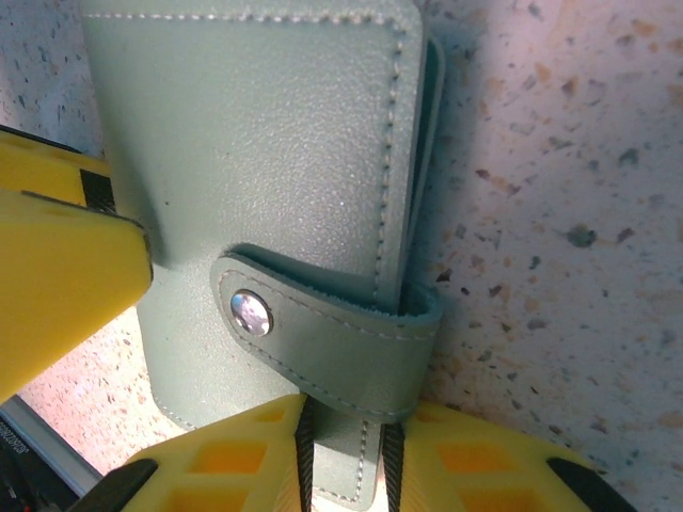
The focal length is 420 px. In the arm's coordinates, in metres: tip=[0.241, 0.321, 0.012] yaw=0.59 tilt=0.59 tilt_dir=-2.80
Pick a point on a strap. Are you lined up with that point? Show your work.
Strap: pixel (320, 347)
Going straight down, the gripper lands at: (349, 415)
Error right in the picture ≈ 0.003 m
Error up in the picture ≈ 0.024 m
Picture right, in the arm's axes = (cos(yaw), sin(yaw)) = (cos(0.59), sin(0.59)) = (0.831, 0.556)
Picture up, in the arm's axes = (-sin(yaw), cos(yaw)) = (-0.556, 0.831)
Move = error right * picture right + error up * picture up = 0.003 * (0.831, 0.556) + 0.024 * (-0.556, 0.831) = (-0.011, 0.022) m
Goal = tip + move = (0.241, 0.321) + (-0.011, 0.022) = (0.230, 0.343) m
Distance to move = sqrt((-0.011)^2 + 0.022^2) = 0.025 m
Lined up (within 0.02 m)? 0.025 >= 0.02, so no
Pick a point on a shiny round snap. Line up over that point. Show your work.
Shiny round snap: pixel (250, 313)
Going straight down, the gripper lands at: (349, 415)
Error right in the picture ≈ -0.013 m
Error up in the picture ≈ 0.028 m
Picture right, in the arm's axes = (cos(yaw), sin(yaw)) = (cos(0.59), sin(0.59)) = (0.831, 0.556)
Picture up, in the arm's axes = (-sin(yaw), cos(yaw)) = (-0.556, 0.831)
Move = error right * picture right + error up * picture up = -0.013 * (0.831, 0.556) + 0.028 * (-0.556, 0.831) = (-0.026, 0.016) m
Goal = tip + move = (0.241, 0.321) + (-0.026, 0.016) = (0.215, 0.337) m
Distance to move = sqrt((-0.026)^2 + 0.016^2) = 0.031 m
Lined up already (within 0.02 m)? 0.031 >= 0.02, so no
